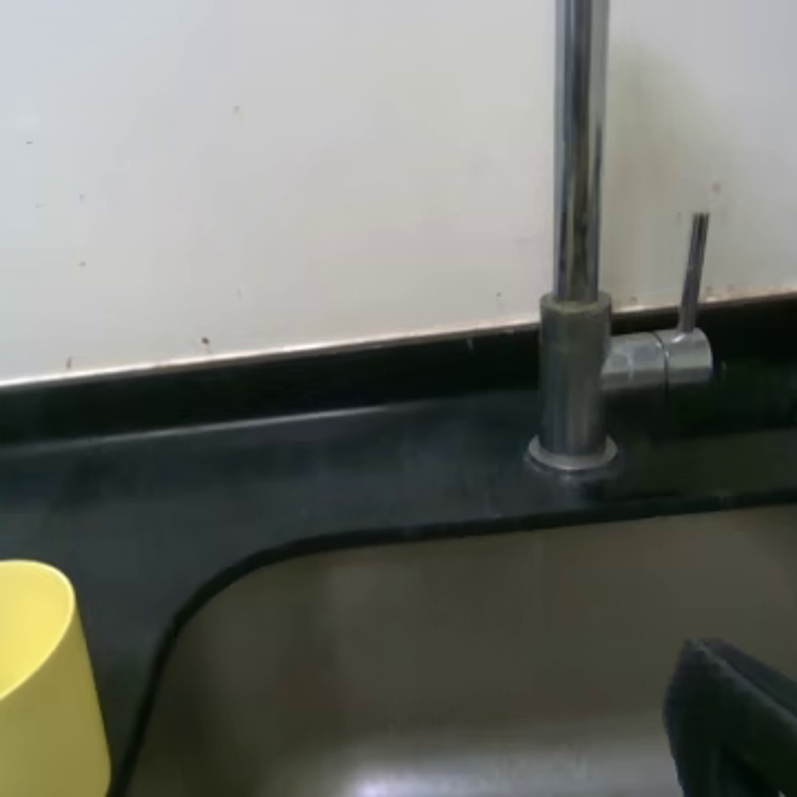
<question>Would the yellow cup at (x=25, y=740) need a longer hook than the faucet to pull it in to the camera?</question>
<answer>no</answer>
<question>Suppose someone nudged the faucet farther from the gripper. In the camera's view, would it shift left or right?</question>
<answer>right</answer>
<question>Suppose the robot is aiming for the yellow cup but is positioned above the faucet by mistake. To fix this, should it move left or right?</question>
<answer>left</answer>
<question>To slide the yellow cup to the nearest side edge of the photo, which way should it move, left or right?</question>
<answer>left</answer>
<question>Would the faucet lead if the faucet and the yellow cup got reeled in toward the camera together?</question>
<answer>no</answer>
